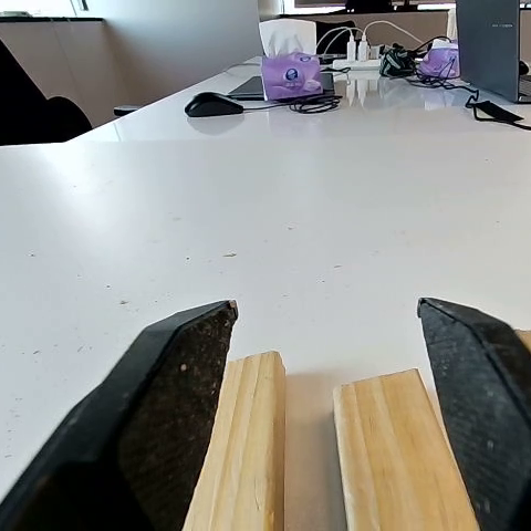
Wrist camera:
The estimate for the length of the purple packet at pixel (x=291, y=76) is 11 centimetres.
